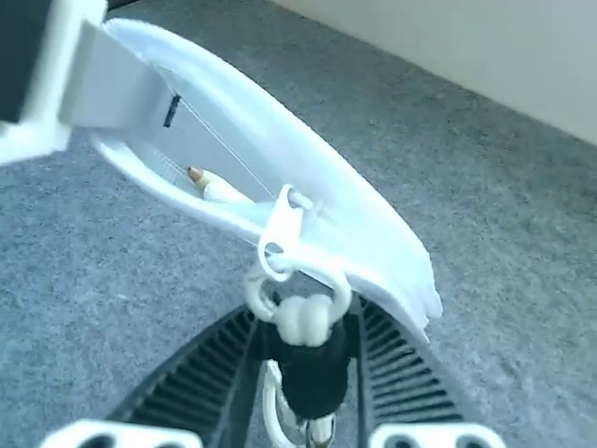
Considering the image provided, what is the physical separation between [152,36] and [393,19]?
420 millimetres

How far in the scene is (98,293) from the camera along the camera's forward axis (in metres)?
0.296

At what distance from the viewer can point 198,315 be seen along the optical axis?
285 mm

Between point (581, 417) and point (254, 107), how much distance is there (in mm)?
259

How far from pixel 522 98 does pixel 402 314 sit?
15.12 inches

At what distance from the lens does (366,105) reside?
435mm

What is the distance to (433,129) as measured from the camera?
0.410m

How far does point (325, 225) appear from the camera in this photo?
4.94 inches

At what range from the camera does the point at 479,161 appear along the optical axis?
0.382m

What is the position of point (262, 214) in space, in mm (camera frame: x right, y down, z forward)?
(-13, -3, 121)

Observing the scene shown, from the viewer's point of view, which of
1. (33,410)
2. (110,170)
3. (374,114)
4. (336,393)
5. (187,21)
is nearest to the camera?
(336,393)

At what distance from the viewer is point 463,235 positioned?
32.8 cm

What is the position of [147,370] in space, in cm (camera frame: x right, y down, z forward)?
(-10.0, 9.0, 26.2)

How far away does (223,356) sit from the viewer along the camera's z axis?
0.101 metres

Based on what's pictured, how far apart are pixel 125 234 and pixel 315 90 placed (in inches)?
9.72

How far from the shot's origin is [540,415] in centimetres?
24.5

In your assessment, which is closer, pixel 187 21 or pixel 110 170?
pixel 110 170

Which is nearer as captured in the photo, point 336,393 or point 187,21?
point 336,393

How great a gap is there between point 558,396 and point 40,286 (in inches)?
13.72

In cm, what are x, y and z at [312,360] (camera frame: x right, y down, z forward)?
(0.1, 3.6, 11.1)

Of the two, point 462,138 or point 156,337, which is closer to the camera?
point 156,337

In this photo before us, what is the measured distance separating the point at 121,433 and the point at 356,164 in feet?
1.079

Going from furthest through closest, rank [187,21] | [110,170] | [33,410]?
1. [187,21]
2. [110,170]
3. [33,410]
